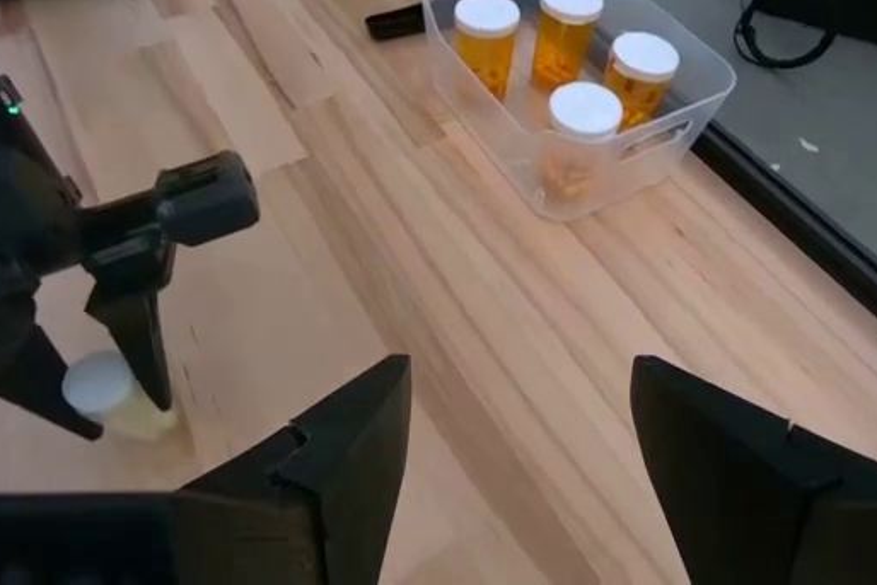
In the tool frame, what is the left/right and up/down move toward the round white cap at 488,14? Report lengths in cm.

Left: 0.5 cm, up: 9.5 cm.

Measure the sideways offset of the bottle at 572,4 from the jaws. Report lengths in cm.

Right: 5.5 cm.

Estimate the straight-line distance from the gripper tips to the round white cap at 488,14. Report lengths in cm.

33.5 cm.

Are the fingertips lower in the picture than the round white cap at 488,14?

Yes.

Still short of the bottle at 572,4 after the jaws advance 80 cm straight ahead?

No.

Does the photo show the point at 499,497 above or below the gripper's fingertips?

Below.

